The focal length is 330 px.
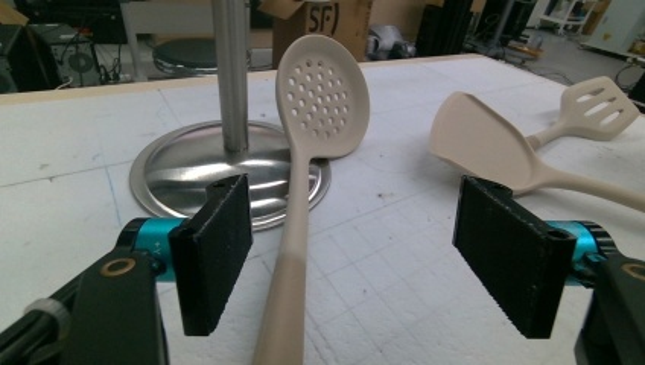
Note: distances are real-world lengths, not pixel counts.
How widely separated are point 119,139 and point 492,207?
0.939 feet

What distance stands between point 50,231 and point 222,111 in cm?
12.4

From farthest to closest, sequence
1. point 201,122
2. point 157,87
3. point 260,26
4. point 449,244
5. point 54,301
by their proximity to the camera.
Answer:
point 260,26 > point 157,87 > point 201,122 > point 449,244 > point 54,301

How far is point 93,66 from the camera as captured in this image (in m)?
1.360

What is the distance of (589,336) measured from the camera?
6.5cm

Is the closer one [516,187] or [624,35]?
[516,187]

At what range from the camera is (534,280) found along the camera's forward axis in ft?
0.228

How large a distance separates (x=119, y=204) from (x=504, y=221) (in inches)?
8.69

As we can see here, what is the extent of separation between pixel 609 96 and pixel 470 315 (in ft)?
1.342

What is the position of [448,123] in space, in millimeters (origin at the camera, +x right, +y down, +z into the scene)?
(106, -49, 280)

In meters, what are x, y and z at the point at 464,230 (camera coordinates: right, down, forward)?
(0.044, 0.015, 0.102)

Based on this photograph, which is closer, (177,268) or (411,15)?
(177,268)

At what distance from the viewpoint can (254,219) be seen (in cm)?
21.2

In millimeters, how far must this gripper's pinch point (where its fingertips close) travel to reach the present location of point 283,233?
74

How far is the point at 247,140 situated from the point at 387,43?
2.407 m

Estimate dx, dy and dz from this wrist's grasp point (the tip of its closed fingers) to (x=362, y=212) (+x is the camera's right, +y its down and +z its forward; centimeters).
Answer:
(1.9, 1.4, 12.1)

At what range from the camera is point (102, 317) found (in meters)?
0.052

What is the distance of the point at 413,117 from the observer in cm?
37.4

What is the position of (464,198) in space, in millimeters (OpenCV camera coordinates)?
(43, 5, 101)

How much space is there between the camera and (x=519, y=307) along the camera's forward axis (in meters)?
0.075

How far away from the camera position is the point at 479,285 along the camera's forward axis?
0.196 m

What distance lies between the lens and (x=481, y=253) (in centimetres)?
9.1

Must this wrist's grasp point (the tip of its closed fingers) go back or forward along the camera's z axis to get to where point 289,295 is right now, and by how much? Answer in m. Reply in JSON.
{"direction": "forward", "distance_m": 0.034}

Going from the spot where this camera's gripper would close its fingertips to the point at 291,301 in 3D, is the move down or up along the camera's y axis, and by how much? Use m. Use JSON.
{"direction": "down", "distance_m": 0.046}

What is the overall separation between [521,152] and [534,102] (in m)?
0.231

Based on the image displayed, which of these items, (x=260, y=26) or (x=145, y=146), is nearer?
(x=145, y=146)

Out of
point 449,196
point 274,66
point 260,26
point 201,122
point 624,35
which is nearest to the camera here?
point 449,196
